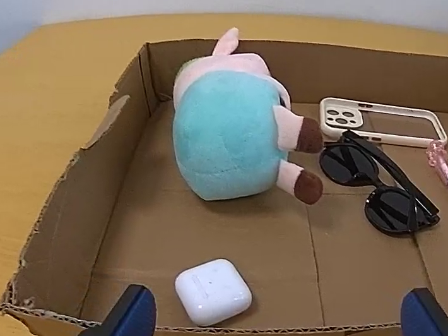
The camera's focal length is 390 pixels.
<question>Find the distance between the cream phone case at (382, 121) and the camera. Answer in centimeters. Round it.</question>
<answer>44</answer>
<question>Report the depth value at the white earbud case at (214, 292). Answer in centimeters. Round it.</question>
<answer>23</answer>
<question>Wider than 1.8 centimeters? I mean the white earbud case at (214, 292). Answer yes or no.</question>
<answer>Yes.</answer>
<question>Estimate the real-world distance between the cream phone case at (382, 121) and the white earbud case at (214, 292). Answer in centimeters. Round it.</question>
<answer>30</answer>
